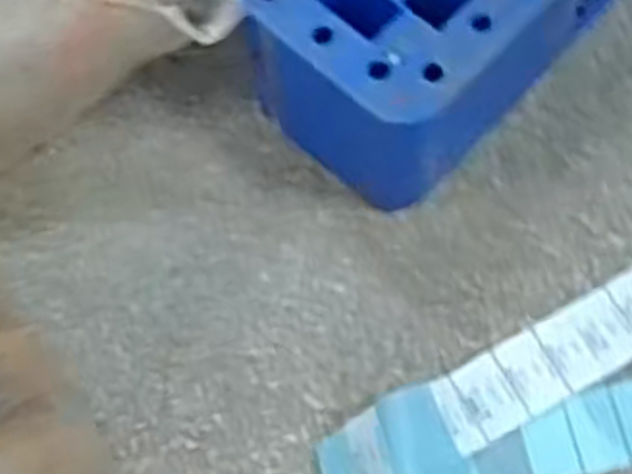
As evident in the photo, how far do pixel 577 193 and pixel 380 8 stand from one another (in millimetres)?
211

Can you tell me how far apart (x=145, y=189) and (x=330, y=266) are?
141 millimetres

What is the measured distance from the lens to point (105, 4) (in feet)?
2.30

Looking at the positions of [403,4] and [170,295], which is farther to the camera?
[170,295]

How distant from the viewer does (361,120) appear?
698 mm

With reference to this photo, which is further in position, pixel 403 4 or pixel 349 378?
pixel 349 378

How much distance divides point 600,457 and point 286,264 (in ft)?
0.78

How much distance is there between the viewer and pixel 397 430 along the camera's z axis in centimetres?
71.7

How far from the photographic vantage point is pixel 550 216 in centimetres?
81.1

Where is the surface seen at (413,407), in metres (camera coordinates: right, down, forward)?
(0.060, 0.104, 0.731)

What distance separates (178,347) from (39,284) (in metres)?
0.10

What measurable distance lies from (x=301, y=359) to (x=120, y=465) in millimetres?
132

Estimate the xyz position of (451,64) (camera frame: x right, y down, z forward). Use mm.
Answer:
(79, -100, 688)

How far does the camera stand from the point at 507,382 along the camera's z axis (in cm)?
77.1

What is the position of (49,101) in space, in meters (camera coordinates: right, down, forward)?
(-0.167, -0.085, 0.747)

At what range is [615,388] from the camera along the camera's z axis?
0.77 metres

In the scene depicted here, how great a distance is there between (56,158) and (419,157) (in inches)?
10.45

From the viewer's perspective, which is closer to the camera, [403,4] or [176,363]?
[403,4]

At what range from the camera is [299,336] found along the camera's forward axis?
787mm

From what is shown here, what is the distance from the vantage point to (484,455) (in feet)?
2.50

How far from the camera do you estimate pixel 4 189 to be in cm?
80.4
